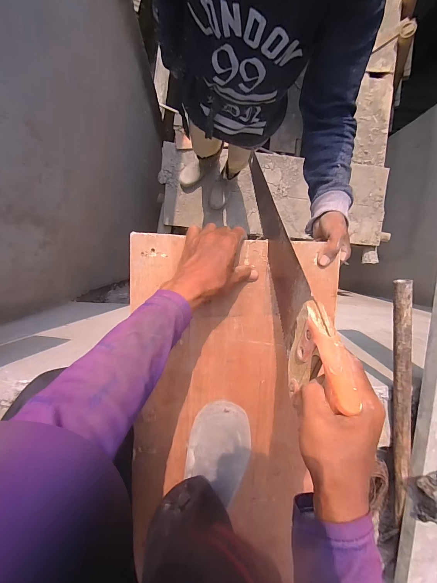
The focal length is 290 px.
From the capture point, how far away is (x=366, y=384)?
0.292 metres

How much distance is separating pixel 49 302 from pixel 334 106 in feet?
3.545

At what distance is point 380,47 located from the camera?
63.39 inches

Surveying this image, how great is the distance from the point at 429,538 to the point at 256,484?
0.316 meters

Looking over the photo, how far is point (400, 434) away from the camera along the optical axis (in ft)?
1.702

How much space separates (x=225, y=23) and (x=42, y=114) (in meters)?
0.609

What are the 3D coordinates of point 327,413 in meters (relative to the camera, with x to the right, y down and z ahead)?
(0.103, 0.116, 0.276)

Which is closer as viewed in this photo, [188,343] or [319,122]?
[188,343]

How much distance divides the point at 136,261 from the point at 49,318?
31.10 inches

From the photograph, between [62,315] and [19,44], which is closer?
[19,44]

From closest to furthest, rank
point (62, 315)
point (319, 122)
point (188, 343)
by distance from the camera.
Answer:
point (188, 343)
point (319, 122)
point (62, 315)

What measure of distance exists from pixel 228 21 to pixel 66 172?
30.08 inches

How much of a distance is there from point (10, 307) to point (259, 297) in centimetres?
77.7

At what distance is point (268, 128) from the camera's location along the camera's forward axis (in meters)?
0.886

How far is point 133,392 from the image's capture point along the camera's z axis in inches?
11.43

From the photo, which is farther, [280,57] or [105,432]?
[280,57]

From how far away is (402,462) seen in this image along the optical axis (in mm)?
523

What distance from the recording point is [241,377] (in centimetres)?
49.6

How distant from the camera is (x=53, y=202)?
986 mm

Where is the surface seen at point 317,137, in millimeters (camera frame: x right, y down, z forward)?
(197, -307, 582)

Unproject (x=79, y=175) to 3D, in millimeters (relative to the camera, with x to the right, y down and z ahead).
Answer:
(-547, -456, 1148)

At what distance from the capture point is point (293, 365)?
371 mm

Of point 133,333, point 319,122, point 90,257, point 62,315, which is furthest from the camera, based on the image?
point 90,257
